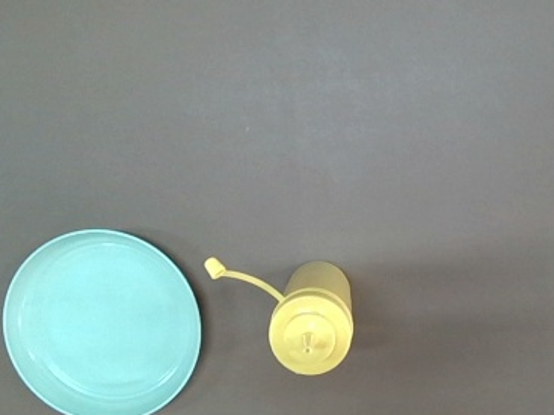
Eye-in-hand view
I want to know how far point <212, 313> is from the camera. Roughly is fine. Spell it out. Sixty-one centimetres.
How far off is point <196, 38> from whoever took this picture? Roughly is fine. Spell it out. Fifty-nine centimetres.
Could you work out the distance between point <227, 400> and point <212, 313>? Roughly is fine. Spell it out. Nine centimetres.
Depth estimate for point <376, 222>, please. Roughly is fine. Spell it out. Fifty-eight centimetres.
